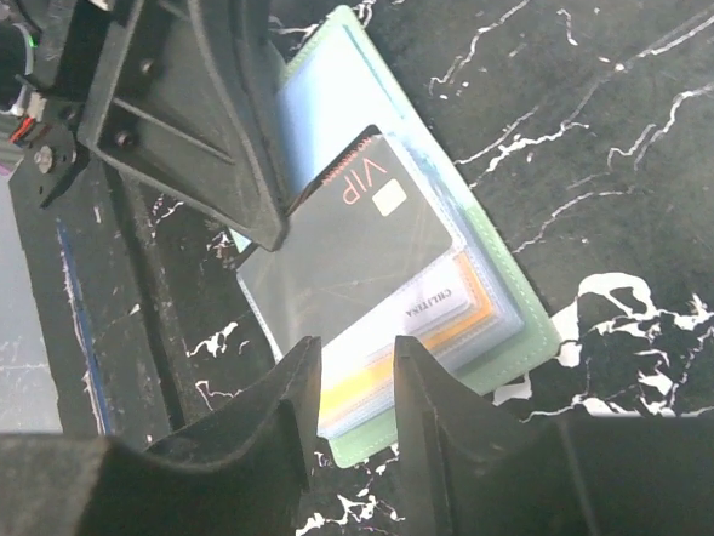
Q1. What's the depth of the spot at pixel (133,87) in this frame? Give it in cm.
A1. 19.5 cm

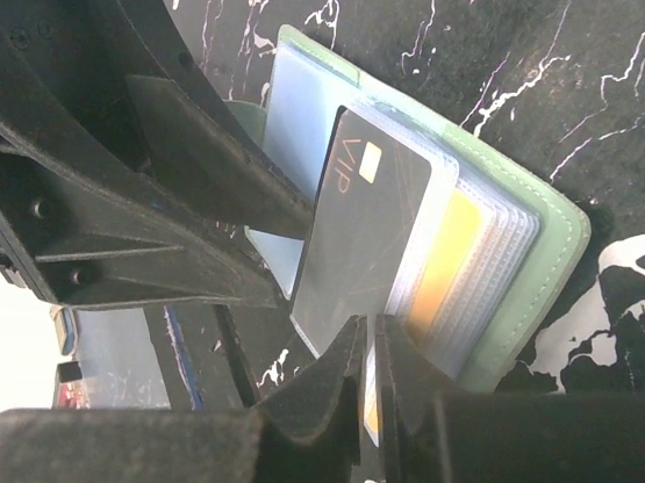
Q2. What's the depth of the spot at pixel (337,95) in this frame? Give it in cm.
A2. 18.0 cm

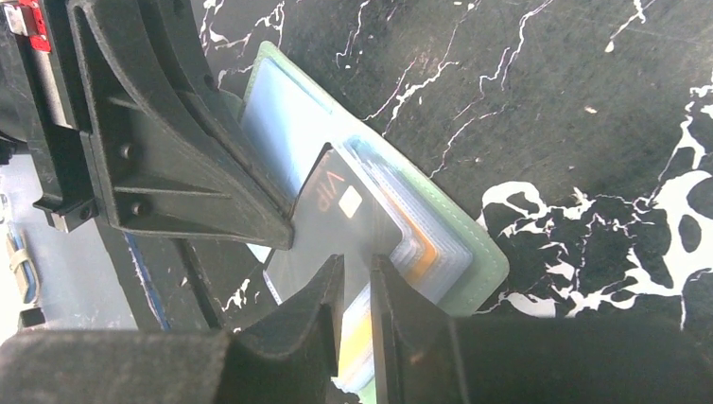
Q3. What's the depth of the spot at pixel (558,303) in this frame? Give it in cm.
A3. 13.3 cm

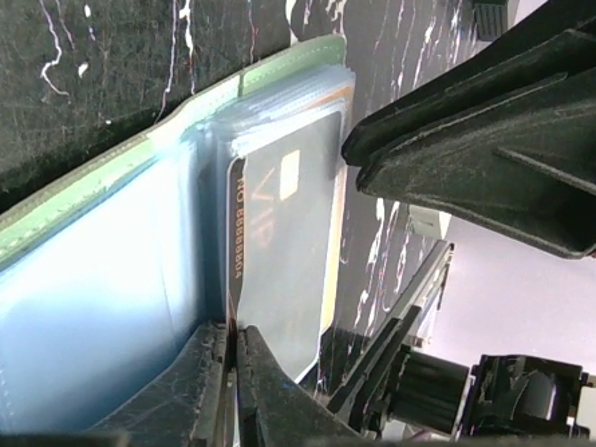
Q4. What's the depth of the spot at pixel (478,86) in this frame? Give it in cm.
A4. 16.7 cm

